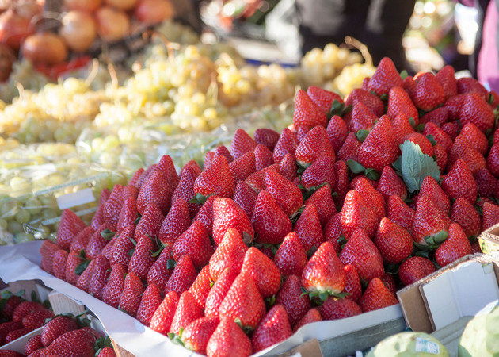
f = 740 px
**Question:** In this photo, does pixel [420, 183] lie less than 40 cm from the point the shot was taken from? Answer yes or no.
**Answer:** No.

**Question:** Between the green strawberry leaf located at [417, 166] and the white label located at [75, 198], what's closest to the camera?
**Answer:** The green strawberry leaf.

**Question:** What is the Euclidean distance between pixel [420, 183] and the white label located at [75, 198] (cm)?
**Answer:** 44.3 cm.

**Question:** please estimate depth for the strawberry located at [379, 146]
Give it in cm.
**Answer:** 71.8 cm.

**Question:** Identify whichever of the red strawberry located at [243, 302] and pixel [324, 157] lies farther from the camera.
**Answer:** Pixel [324, 157].

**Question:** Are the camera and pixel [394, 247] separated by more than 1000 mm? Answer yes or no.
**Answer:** No.

